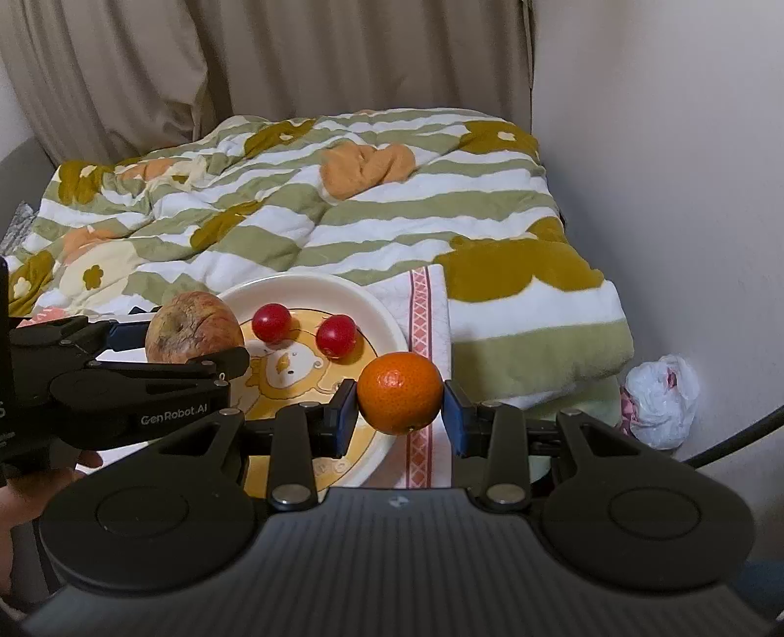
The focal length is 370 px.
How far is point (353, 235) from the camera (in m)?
0.677
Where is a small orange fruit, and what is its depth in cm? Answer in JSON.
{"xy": [398, 388], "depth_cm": 12.5}
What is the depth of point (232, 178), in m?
0.875
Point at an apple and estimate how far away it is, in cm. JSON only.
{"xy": [194, 326], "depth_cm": 20.3}
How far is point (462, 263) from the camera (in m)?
0.477
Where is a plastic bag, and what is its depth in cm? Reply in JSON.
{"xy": [662, 390], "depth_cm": 47.2}
